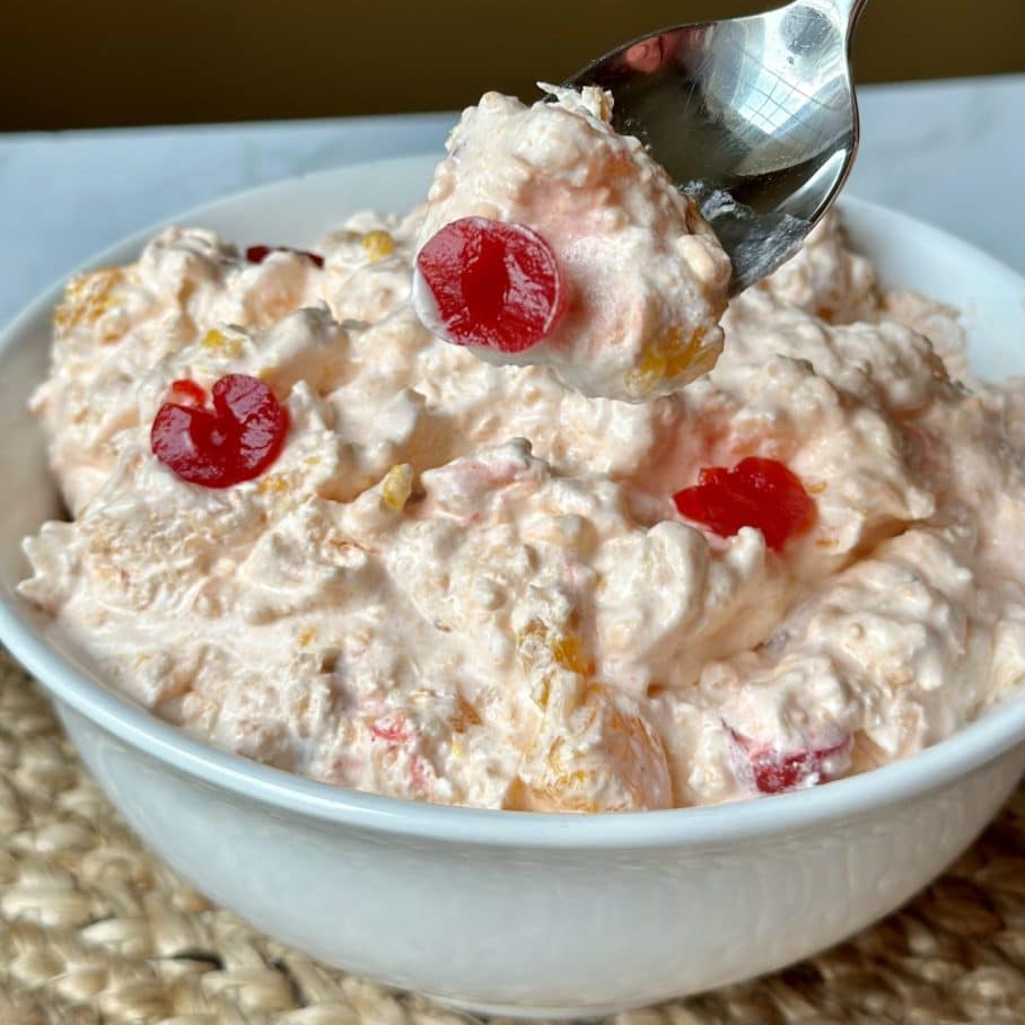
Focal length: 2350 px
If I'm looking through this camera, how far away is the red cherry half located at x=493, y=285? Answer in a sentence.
Relative to the camera, the red cherry half located at x=493, y=285 sits at a depth of 30.6 centimeters.
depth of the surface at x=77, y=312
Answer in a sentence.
The distance from the camera to the surface at x=77, y=312 is 37.4 centimeters.
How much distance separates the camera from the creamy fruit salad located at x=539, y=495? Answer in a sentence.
The creamy fruit salad located at x=539, y=495 has a depth from the camera of 32.9 centimeters.
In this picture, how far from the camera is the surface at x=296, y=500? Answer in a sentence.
Seen from the camera, the surface at x=296, y=500 lies at a depth of 33.0 centimeters.
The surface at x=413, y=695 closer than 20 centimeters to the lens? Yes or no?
No
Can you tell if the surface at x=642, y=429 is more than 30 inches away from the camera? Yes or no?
No
